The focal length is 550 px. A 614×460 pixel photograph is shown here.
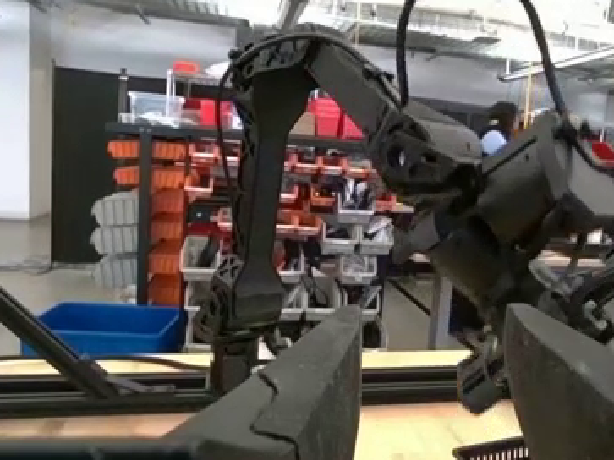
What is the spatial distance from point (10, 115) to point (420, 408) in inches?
215.79

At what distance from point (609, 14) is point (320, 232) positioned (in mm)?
3830

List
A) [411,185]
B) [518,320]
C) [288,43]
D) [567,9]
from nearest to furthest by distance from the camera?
[518,320], [411,185], [288,43], [567,9]

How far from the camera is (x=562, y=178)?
31.4 centimetres

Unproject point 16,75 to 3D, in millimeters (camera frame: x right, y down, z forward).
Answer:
(-2559, -1379, 5210)

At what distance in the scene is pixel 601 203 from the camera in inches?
12.60

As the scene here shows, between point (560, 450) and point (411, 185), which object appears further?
point (411, 185)

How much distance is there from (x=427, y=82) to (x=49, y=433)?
16.066ft

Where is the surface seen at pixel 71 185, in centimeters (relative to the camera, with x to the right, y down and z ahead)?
(-173.8, -33.6, 434.2)

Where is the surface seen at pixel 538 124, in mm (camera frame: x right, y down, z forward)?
(152, -69, 341)

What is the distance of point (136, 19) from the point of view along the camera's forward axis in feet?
17.319

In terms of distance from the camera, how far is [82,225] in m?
4.377

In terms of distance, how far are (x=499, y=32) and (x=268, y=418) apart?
5.373 meters

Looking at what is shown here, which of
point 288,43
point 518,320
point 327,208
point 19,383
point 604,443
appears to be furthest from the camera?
point 327,208

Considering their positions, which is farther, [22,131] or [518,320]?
[22,131]

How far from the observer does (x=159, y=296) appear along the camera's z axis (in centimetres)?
267.2

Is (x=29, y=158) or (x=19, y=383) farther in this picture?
(x=29, y=158)

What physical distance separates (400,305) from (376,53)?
2549 millimetres

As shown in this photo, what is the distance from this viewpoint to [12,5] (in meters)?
5.154

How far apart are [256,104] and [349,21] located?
477.7 cm

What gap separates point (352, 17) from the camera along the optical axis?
495.3 cm

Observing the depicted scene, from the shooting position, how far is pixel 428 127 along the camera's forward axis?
0.391 meters

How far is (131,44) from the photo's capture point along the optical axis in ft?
17.360
